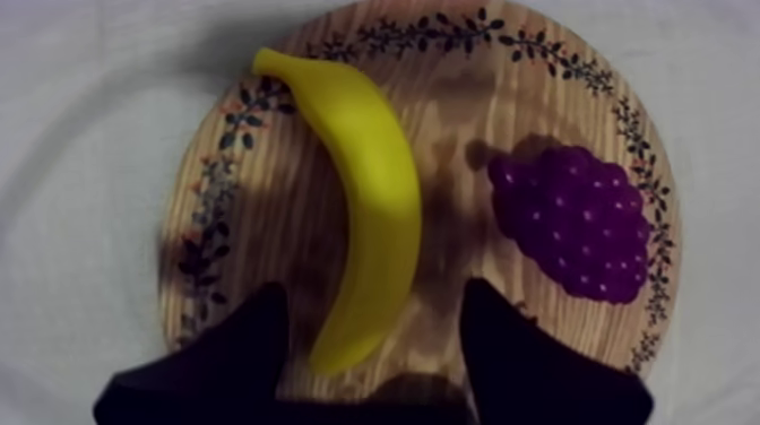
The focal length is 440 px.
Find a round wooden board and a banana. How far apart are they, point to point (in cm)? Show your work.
Round wooden board: at (226, 170), depth ≈ 18.4 cm
Banana: at (368, 215), depth ≈ 17.3 cm
Offset in the image plane ≈ 6.7 cm
Depth offset = 18.4 - 17.3 = 1.1 cm
Straight-line distance = sqrt(offset in the image plane^2 + depth offset^2) = sqrt(6.7^2 + 1.1^2) = 6.8 cm
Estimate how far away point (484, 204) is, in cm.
22.2
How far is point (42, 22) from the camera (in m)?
0.158
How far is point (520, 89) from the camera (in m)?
0.217
